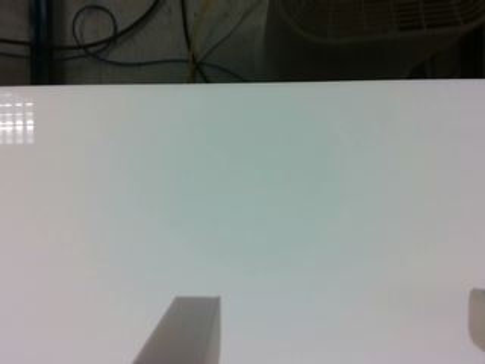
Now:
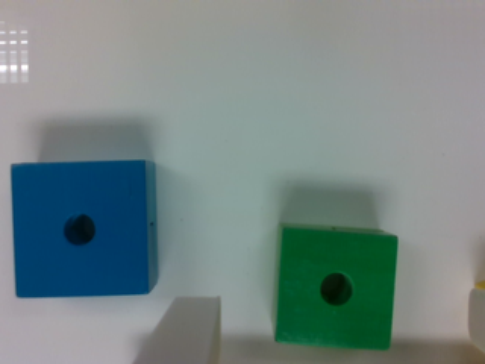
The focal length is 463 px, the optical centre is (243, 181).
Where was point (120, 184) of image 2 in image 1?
out of view
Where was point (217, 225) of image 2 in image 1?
out of view
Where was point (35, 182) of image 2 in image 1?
out of view
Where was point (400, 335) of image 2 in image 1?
out of view
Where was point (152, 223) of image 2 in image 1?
out of view
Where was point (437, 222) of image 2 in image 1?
out of view
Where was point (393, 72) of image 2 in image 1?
out of view
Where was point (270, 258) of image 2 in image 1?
out of view
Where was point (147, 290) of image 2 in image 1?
out of view
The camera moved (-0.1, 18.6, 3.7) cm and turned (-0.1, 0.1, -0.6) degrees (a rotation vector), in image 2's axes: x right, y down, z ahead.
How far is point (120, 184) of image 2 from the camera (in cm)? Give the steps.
In image 1: out of view, so can't triangulate
Depth ~ 23.2 cm
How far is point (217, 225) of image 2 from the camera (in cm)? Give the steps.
In image 1: out of view, so can't triangulate
Depth ~ 26.0 cm
